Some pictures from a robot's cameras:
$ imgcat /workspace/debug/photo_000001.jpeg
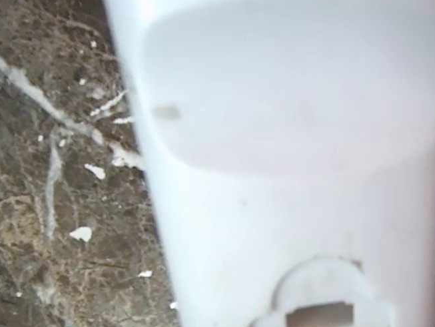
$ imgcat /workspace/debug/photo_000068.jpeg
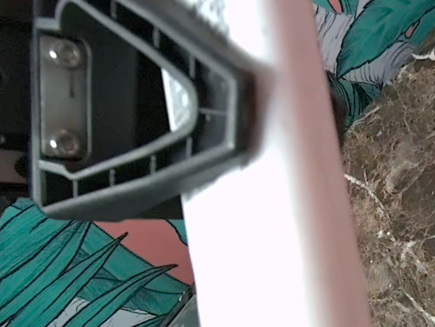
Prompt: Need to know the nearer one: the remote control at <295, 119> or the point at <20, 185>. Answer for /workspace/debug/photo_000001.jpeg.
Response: the remote control at <295, 119>

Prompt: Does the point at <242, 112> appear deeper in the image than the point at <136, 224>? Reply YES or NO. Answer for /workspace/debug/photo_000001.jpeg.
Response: NO

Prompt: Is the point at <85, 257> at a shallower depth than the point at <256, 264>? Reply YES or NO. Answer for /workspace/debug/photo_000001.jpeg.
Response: NO

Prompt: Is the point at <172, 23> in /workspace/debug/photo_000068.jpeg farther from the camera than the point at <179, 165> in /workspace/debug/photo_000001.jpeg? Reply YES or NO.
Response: YES

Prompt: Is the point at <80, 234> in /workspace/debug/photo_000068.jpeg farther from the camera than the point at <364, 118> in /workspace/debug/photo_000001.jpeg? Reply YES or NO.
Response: YES

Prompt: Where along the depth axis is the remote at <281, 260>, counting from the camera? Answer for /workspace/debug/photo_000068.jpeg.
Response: 84 millimeters

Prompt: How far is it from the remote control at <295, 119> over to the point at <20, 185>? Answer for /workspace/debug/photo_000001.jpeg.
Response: 165 millimeters

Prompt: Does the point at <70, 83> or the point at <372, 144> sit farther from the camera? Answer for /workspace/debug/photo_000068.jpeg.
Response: the point at <372, 144>

